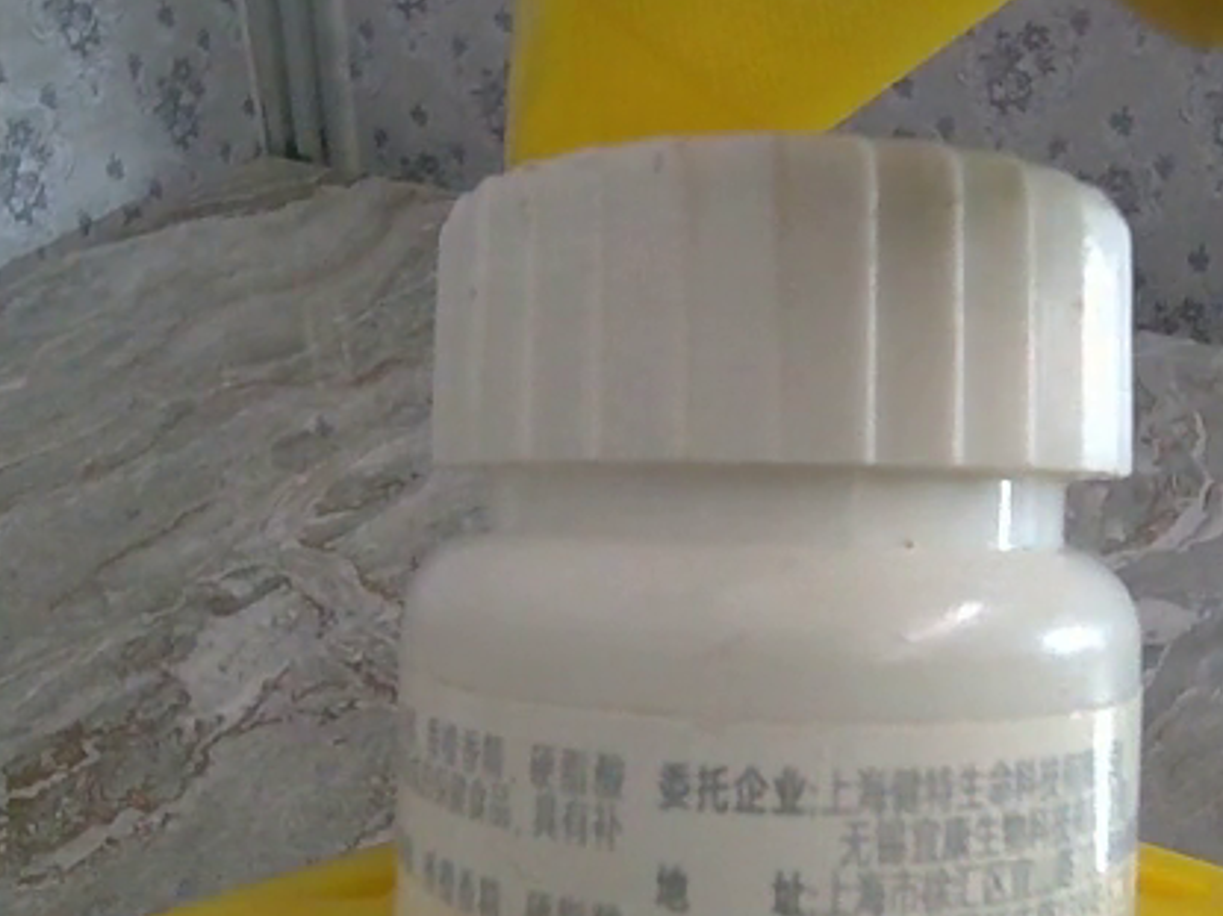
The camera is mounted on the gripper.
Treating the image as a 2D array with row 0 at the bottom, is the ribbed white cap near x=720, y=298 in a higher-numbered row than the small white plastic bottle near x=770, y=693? yes
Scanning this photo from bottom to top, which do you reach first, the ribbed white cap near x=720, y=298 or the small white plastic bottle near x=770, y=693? the small white plastic bottle
